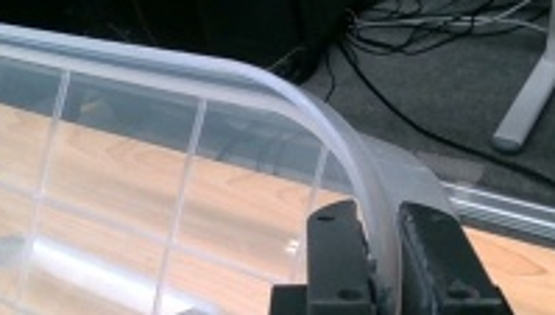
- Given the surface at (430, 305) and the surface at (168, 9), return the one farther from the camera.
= surface at (168, 9)
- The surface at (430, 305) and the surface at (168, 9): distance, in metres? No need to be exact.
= 1.6
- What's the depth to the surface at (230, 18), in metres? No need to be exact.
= 1.6
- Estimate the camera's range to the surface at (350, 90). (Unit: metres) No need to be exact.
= 1.6
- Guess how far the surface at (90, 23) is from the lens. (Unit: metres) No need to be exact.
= 1.4
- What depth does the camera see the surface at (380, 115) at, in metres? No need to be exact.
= 1.5
